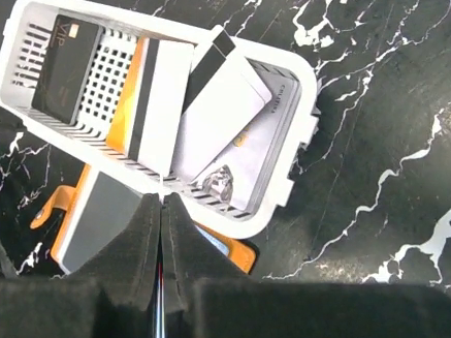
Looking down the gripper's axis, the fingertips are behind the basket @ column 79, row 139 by 5.6 in.
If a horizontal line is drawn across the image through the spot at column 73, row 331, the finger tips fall above it.
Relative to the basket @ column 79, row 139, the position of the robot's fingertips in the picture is lower.
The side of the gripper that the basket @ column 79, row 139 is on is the left.
